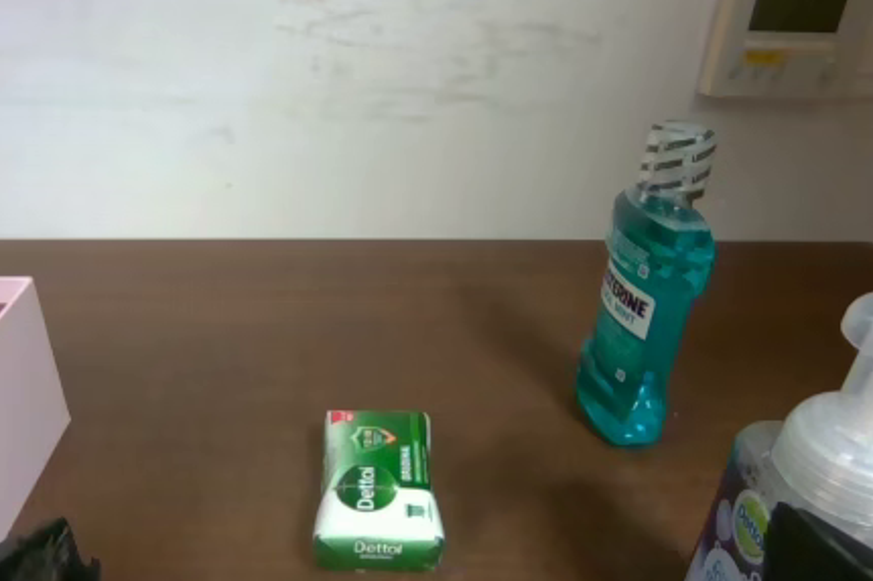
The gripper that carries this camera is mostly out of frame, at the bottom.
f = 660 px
**Question:** What's the camera depth reading for the green soap packet?
**Answer:** 28.5 cm

**Question:** How close are the fingertips to the teal mouthwash bottle seen at (660, 240), distance-wise?
**Answer:** 27.7 cm

**Question:** Give the distance from the end effector fingertips to the pump bottle seen at (851, 464).
**Answer:** 16.6 cm

**Question:** Please report the left/right offset of the green soap packet from the gripper.
**Answer:** left 0.9 cm

